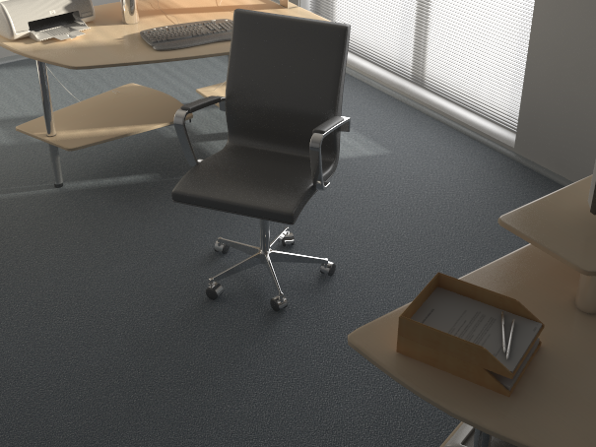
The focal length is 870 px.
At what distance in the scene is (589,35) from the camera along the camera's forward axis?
4.03 m

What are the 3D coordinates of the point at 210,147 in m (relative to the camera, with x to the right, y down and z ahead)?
(-0.47, -0.41, 4.77)

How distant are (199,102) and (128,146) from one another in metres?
1.45

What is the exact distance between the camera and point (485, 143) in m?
4.81

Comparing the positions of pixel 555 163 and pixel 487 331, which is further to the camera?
pixel 555 163

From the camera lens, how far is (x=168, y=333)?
3.46m

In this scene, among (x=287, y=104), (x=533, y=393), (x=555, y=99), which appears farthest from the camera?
(x=555, y=99)

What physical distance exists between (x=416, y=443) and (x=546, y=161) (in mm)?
2092

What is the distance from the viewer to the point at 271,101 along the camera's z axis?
354 centimetres

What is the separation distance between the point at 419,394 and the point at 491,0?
9.87 ft

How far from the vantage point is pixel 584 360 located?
2201 mm

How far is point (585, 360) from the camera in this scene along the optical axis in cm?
220

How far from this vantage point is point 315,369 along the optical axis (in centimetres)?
327

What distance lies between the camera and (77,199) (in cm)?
430

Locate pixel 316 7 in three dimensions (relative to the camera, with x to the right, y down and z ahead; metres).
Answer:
(0.12, -1.47, 5.87)

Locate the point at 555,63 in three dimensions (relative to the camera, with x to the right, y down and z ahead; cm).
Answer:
(129, -80, 425)

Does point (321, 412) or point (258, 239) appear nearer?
point (321, 412)

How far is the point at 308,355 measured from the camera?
3336 millimetres

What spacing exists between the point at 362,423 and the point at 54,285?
1.46m

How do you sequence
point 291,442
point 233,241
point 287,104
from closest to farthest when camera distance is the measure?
point 291,442 < point 287,104 < point 233,241

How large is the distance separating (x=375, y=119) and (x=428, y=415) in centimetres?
239

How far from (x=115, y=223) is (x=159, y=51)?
2.67 feet

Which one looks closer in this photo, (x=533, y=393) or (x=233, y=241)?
(x=533, y=393)
